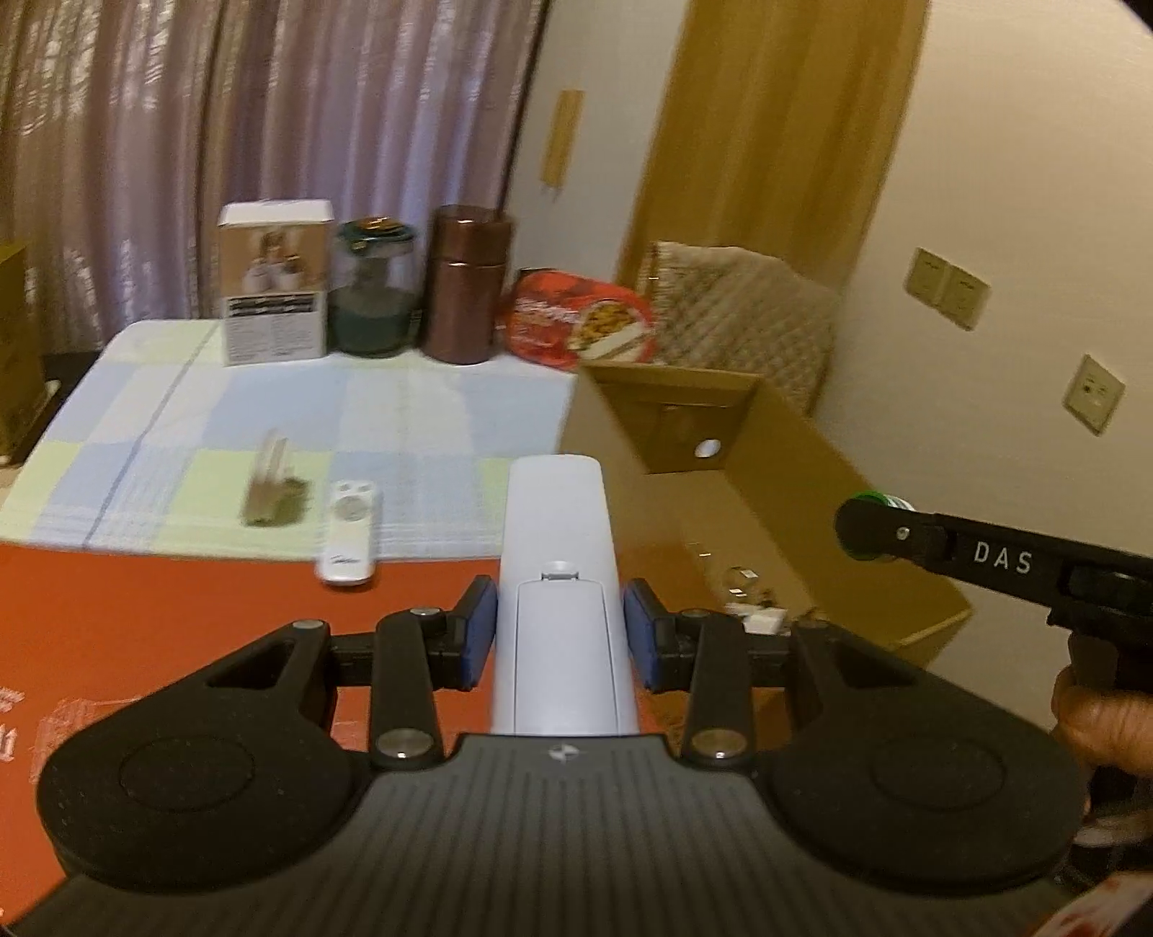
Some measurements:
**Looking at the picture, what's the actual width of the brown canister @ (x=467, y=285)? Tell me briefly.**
Approximately 98 millimeters.

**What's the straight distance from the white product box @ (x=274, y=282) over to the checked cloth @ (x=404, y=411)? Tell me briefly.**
Straight line: 225 millimeters.

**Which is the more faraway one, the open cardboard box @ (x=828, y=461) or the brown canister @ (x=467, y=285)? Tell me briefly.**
The brown canister is more distant.

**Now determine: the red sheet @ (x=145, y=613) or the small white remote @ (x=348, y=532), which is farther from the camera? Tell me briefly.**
It would be the small white remote.

